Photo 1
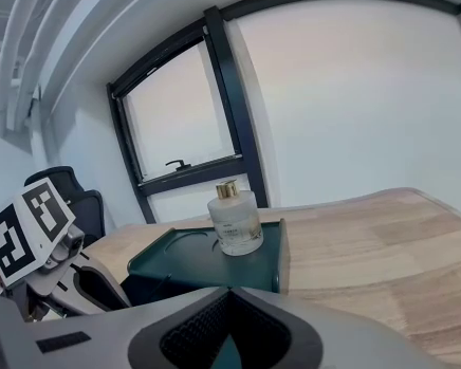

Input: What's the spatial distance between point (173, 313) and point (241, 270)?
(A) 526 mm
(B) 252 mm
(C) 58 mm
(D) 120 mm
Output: (D) 120 mm
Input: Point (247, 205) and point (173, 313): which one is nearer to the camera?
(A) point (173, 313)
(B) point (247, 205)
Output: (A) point (173, 313)
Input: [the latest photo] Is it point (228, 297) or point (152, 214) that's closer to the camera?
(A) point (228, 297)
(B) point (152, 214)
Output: (A) point (228, 297)
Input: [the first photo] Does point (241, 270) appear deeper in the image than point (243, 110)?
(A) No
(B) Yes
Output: (A) No
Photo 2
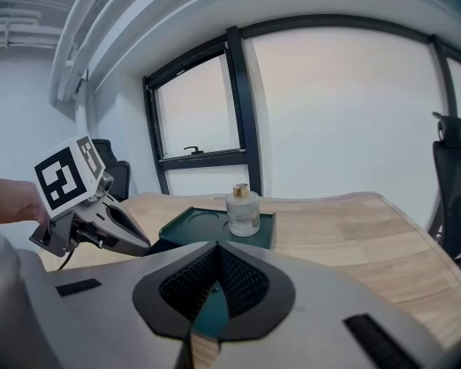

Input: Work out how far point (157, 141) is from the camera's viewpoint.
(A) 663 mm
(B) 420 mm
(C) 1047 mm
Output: (C) 1047 mm
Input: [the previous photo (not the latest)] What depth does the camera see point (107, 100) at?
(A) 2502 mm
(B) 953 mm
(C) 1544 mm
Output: (B) 953 mm
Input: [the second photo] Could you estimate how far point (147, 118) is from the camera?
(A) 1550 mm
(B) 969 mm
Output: (B) 969 mm
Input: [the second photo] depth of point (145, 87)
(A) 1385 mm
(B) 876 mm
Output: (B) 876 mm
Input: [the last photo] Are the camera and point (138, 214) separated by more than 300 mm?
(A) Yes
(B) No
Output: (A) Yes
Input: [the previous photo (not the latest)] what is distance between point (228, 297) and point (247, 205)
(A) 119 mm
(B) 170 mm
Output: (A) 119 mm
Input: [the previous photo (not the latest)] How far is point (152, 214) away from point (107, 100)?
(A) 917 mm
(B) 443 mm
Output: (A) 917 mm
